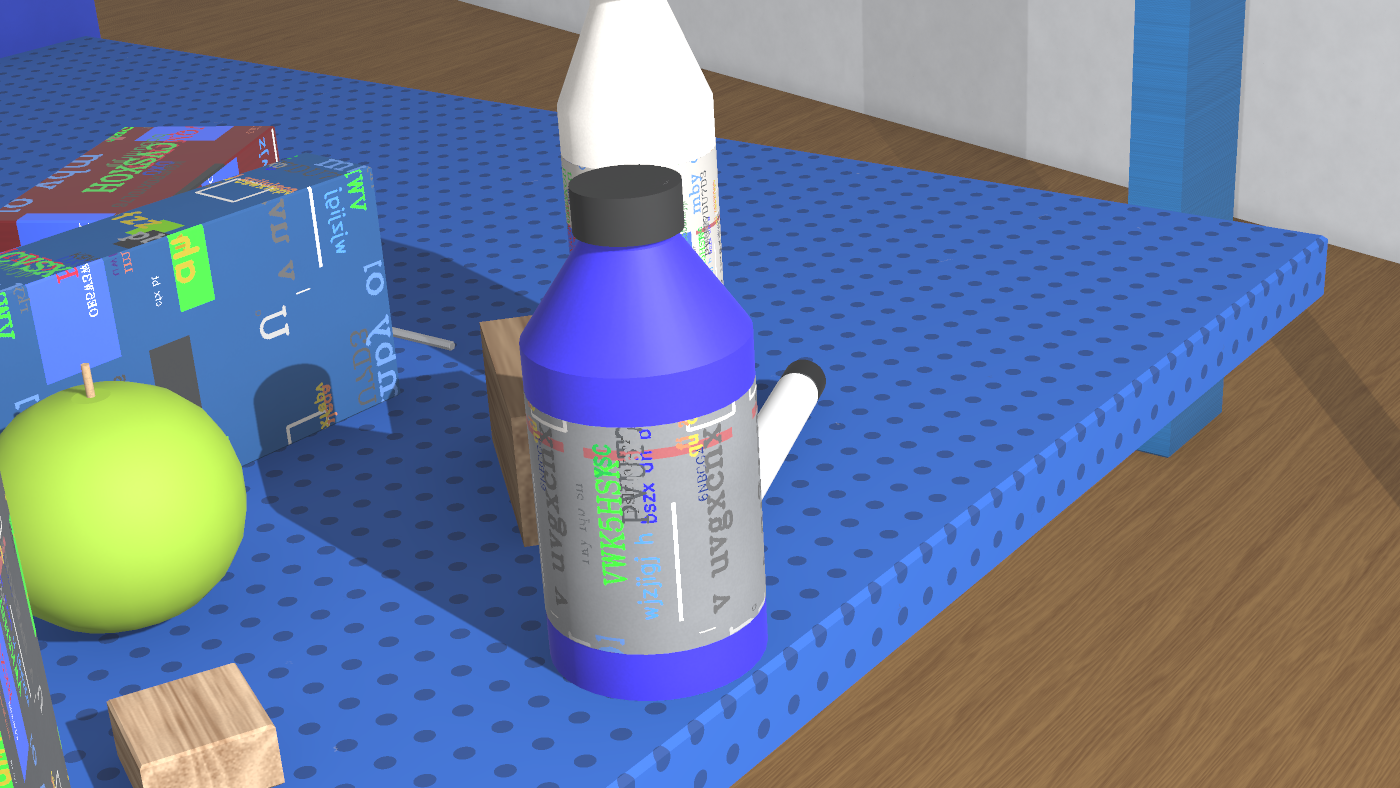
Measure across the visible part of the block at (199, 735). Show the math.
True size ≈ 4.2 cm
Edge pixels: (117, 753), (271, 721)
Size in the image = √((271 − 117)² + (753 − 721)²) = 157 px
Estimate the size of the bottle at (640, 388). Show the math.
True size ≈ 14.8 cm
Edge pixels: (620, 165), (669, 699)
Size in the image = √((669 − 620)² + (699 − 165)²) = 536 px
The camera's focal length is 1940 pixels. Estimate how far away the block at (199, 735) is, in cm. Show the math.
Distance = focal length × true size / size in the image = 1940 × 4.2 / 157 = 51.9 cm
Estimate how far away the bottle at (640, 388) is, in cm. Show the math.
Distance = focal length × true size / size in the image = 1940 × 14.8 / 536 = 53.6 cm
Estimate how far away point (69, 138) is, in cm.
111.3
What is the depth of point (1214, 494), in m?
2.43
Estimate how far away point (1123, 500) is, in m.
2.42
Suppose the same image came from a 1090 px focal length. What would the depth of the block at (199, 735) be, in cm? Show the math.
Distance = focal length × true size / size in the image = 1090 × 4.2 / 157 = 29.2 cm
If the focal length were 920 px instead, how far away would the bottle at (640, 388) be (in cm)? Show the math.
Distance = focal length × true size / size in the image = 920 × 14.8 / 536 = 25.4 cm
